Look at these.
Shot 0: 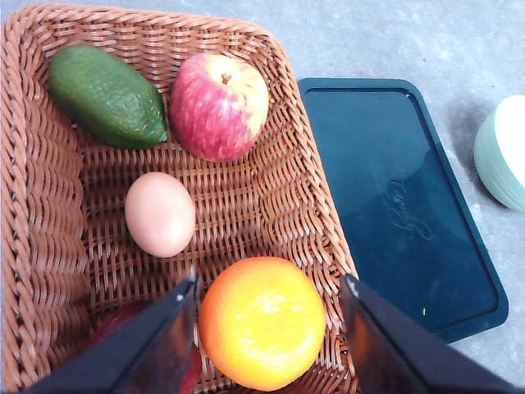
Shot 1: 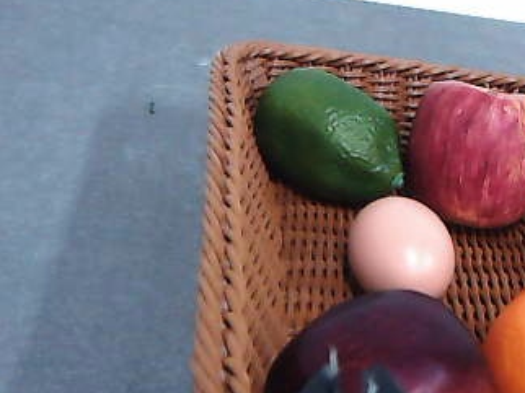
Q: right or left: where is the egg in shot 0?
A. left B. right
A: A
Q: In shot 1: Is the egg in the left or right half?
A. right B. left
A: A
